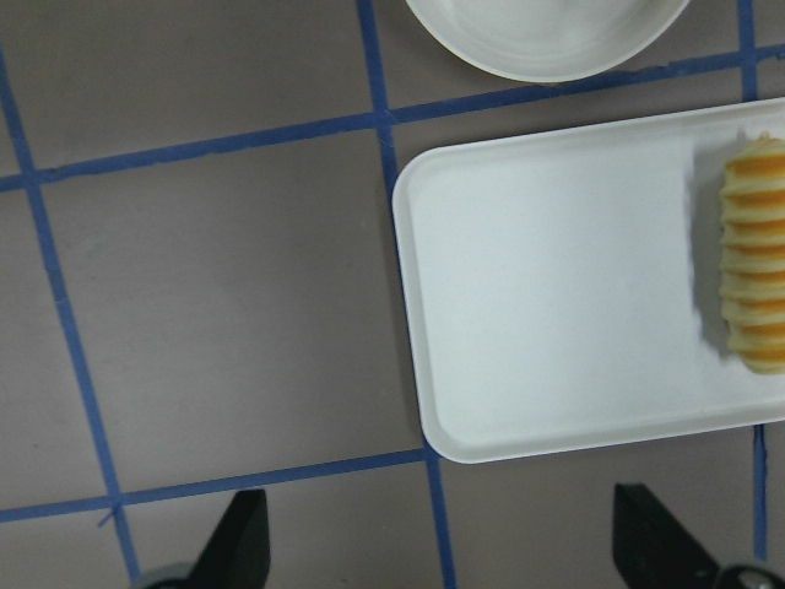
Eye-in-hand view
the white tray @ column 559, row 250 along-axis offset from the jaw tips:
0.236 m
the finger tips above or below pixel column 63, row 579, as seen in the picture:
above
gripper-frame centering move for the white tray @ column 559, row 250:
right by 0.100 m, then up by 0.067 m
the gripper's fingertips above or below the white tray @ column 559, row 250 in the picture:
below
